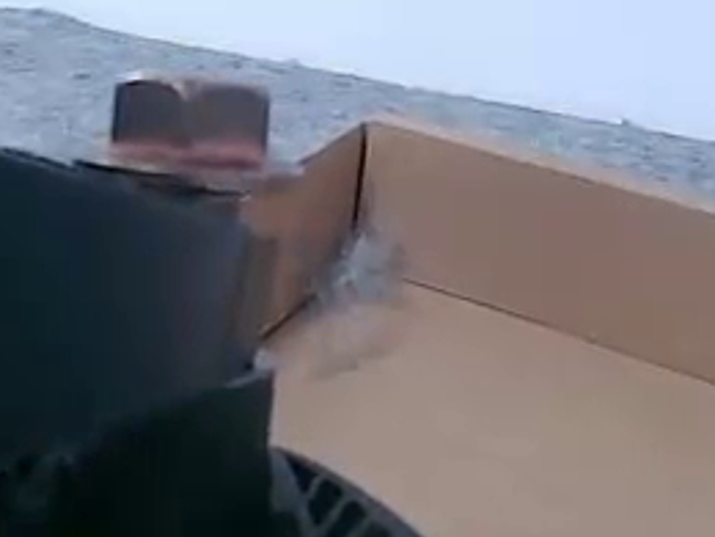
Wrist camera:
[INFO] the spot at pixel (295, 20) depth estimate (cm): 48
[INFO] depth at the spot at pixel (284, 12) (cm): 48
[INFO] nearer the camera, the spot at pixel (334, 499) or the spot at pixel (485, 48): spot at pixel (334, 499)
[INFO] distance from camera to the spot at pixel (606, 447) (cm): 27
[INFO] the spot at pixel (606, 180) camera range (cm): 29
[INFO] the spot at pixel (507, 207) distance from viewpoint (cm): 30
